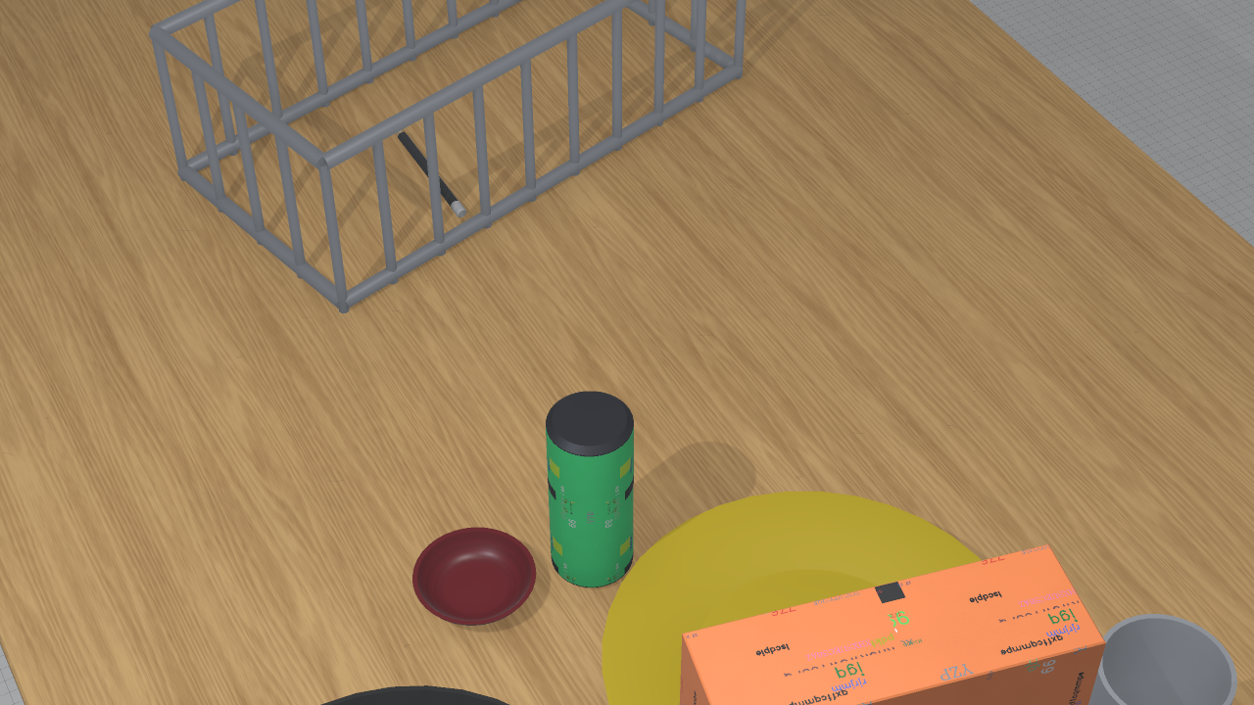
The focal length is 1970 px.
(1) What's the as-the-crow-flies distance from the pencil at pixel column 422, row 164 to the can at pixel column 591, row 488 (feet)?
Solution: The can at pixel column 591, row 488 lies at a distance from the pencil at pixel column 422, row 164 of about 1.5ft.
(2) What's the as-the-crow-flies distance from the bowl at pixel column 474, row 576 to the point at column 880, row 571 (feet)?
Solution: The point at column 880, row 571 lies at a distance from the bowl at pixel column 474, row 576 of about 0.9ft.
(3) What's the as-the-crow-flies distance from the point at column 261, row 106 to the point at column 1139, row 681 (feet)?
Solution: The point at column 1139, row 681 lies at a distance from the point at column 261, row 106 of about 2.3ft.
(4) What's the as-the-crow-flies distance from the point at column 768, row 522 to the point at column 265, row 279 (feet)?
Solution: The point at column 265, row 279 lies at a distance from the point at column 768, row 522 of about 1.4ft.
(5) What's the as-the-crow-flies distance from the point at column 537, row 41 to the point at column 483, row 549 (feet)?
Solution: The point at column 483, row 549 lies at a distance from the point at column 537, row 41 of about 1.3ft.
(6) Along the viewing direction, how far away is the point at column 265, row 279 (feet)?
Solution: The point at column 265, row 279 sits 4.8ft from the camera.
